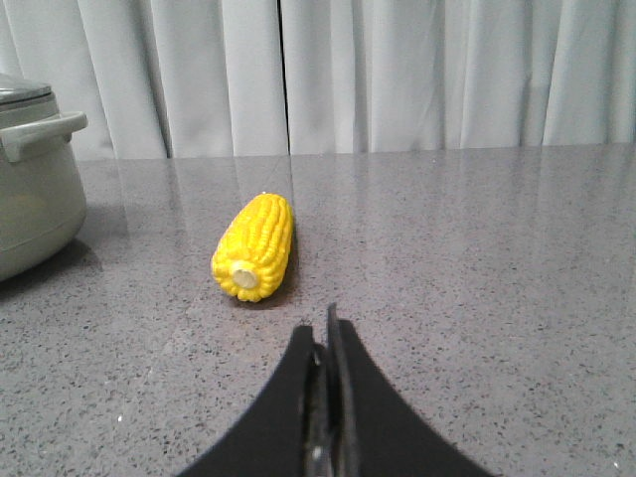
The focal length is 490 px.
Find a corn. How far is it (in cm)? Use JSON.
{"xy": [253, 246], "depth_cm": 33.2}
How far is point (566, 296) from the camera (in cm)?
33.4
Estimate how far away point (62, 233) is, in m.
0.411
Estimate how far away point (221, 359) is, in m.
0.289
